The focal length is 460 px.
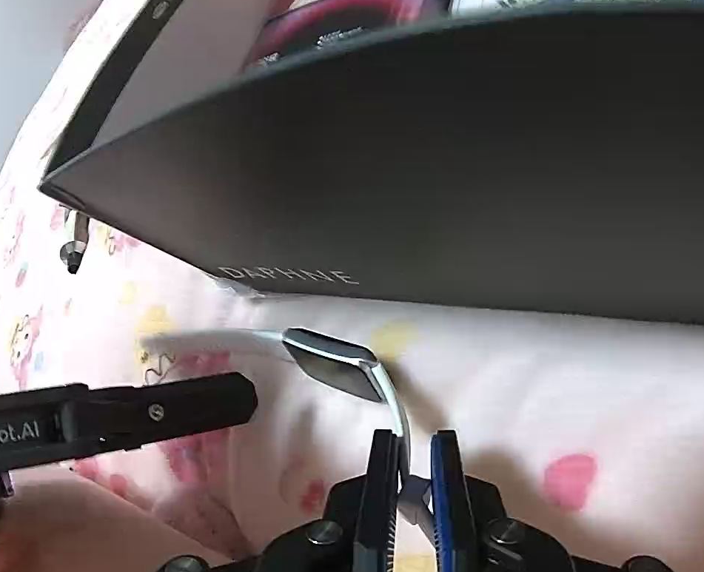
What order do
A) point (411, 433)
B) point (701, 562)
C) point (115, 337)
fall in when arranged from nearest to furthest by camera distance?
point (701, 562)
point (411, 433)
point (115, 337)

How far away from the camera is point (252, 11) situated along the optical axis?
0.768ft

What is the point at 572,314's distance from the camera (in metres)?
0.138

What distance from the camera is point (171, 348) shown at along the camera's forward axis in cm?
24.8

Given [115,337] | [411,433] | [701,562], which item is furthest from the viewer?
[115,337]

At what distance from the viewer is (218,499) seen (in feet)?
0.657

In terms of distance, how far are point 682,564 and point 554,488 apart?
0.057 meters

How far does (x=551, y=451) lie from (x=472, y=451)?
0.028 metres

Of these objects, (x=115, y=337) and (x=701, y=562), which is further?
(x=115, y=337)

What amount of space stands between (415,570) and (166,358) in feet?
0.592

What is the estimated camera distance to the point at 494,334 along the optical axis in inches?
5.92

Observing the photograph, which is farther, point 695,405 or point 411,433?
point 411,433

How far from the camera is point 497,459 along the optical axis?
147 mm

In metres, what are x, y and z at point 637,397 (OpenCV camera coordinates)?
(0.095, 0.036, 0.127)

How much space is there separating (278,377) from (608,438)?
0.439 ft

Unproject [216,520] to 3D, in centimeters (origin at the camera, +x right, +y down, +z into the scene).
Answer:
(-7.0, 11.3, 19.7)

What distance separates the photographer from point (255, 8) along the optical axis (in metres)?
0.235

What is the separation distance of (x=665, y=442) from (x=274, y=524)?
0.162 m

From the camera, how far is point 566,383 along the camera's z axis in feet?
0.465

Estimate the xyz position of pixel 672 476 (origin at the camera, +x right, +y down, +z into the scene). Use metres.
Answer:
(0.104, 0.062, 0.113)

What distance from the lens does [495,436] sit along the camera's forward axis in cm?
15.0

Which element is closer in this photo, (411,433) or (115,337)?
(411,433)

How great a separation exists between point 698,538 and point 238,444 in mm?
197
